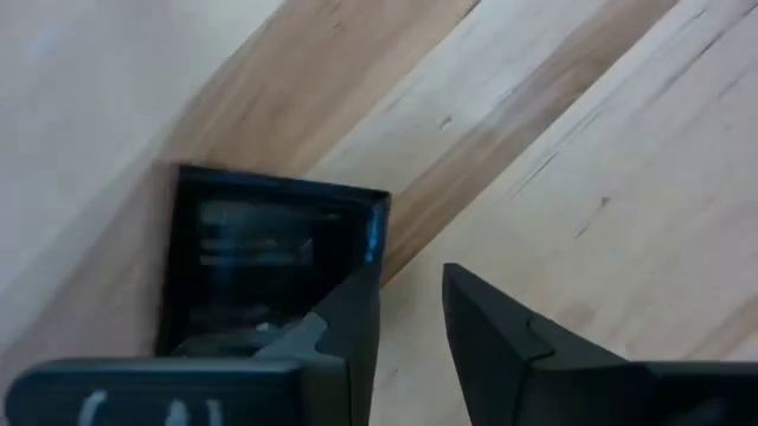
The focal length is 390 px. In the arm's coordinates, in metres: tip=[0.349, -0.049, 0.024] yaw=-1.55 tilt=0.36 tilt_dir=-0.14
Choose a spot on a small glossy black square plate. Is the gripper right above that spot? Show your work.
Small glossy black square plate: at (267, 266)
Spot straight below the gripper: (409, 274)
Gap right in the image ≈ -0.046 m
Gap up in the image ≈ 0.003 m
Image right, in the arm's axes = (cos(yaw), sin(yaw)) = (cos(-1.55), sin(-1.55)) = (0.021, -1.000)
Image up, in the arm's axes = (-sin(yaw), cos(yaw)) = (1.000, 0.021)
Move = gap right × image right + gap up × image up = -0.046 × (0.021, -1.000) + 0.003 × (1.000, 0.021) = (0.002, 0.046) m
New position = tip + move = (0.349, -0.049) + (0.002, 0.046) = (0.351, -0.003) m
Length of the move = √(0.002² + 0.046²) = 0.046 m
Lined up (within 0.02 m)? 0.046 ≥ 0.02, so no
